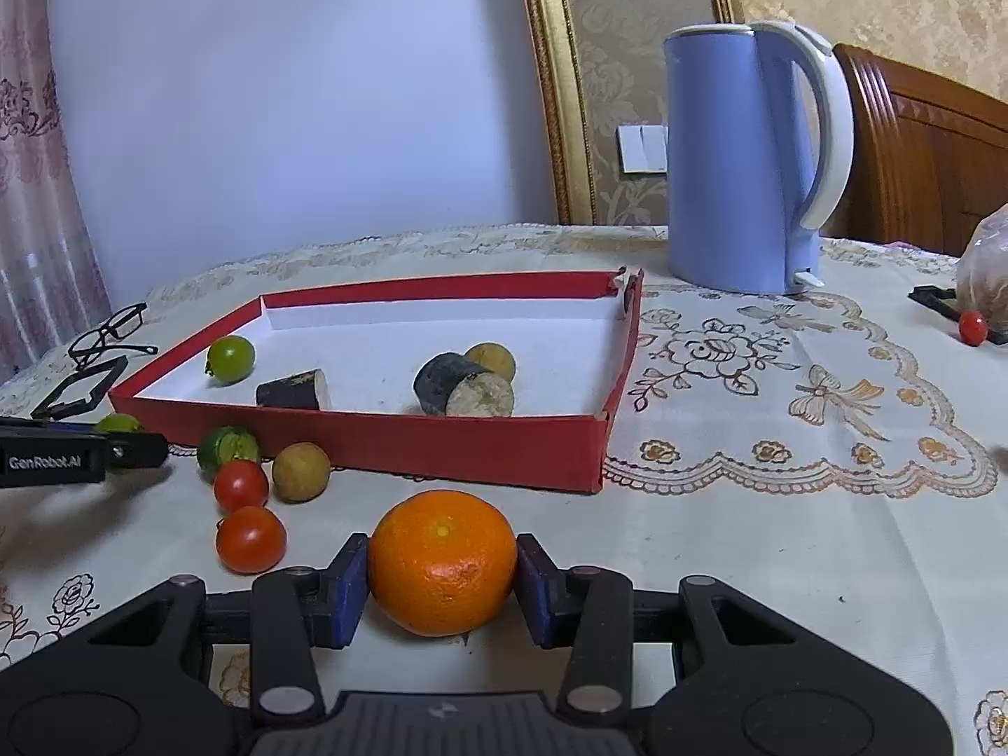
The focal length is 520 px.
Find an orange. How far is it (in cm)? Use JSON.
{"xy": [441, 553], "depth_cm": 12.1}
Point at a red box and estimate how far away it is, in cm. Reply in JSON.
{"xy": [570, 328], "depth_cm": 33.9}
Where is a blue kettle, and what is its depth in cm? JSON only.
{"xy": [749, 202], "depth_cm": 33.5}
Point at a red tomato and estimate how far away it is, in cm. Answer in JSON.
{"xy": [251, 543], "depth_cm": 18.1}
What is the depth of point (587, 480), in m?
0.196
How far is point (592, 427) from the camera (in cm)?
18.4
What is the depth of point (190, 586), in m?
0.083
